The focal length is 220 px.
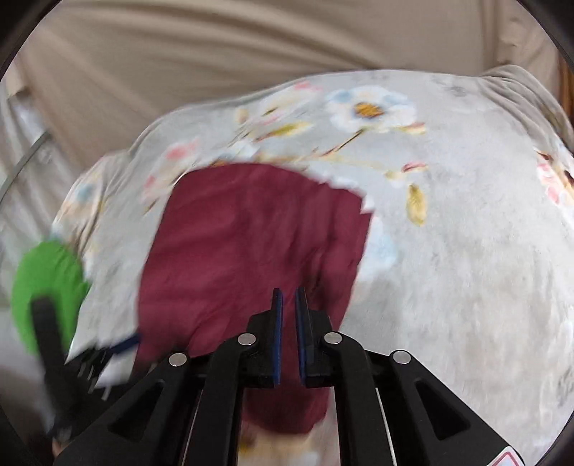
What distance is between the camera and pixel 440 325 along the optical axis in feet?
0.56

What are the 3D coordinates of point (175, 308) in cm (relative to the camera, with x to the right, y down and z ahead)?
(-10.4, 6.3, 18.0)

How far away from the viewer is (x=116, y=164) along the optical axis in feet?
1.83

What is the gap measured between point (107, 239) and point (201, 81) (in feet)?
1.58

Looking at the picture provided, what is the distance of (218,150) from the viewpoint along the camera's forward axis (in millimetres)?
442

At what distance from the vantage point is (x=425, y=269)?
0.21 m

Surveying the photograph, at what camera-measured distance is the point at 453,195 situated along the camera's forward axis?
0.22 meters

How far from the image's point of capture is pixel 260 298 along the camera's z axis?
0.18m

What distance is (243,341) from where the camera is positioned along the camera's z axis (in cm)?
7.5

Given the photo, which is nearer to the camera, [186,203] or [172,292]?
[172,292]

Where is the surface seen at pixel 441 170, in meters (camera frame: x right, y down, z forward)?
(0.212, -0.097, 0.241)

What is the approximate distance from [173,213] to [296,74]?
40.9 centimetres

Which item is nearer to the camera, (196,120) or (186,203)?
(186,203)

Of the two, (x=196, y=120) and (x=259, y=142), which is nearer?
(x=259, y=142)

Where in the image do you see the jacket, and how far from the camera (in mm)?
(250, 243), 202 mm

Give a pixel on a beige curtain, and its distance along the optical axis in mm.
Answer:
[250,72], 382 mm

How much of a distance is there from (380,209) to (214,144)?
0.41m

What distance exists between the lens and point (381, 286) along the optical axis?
22.1 centimetres

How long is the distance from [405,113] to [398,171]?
13.7 centimetres
